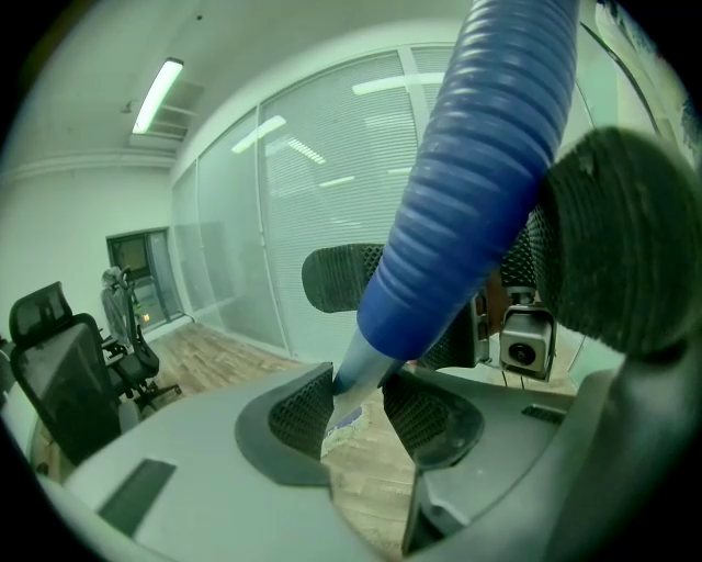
Comparing the point at (x=294, y=243) and the point at (x=222, y=347), the more distant object is the point at (x=222, y=347).
Relative to the camera, the point at (x=217, y=333) sits at a depth of 2.07 m.
The distance from the point at (x=274, y=332) to the point at (x=222, y=347) is 1.02 m.
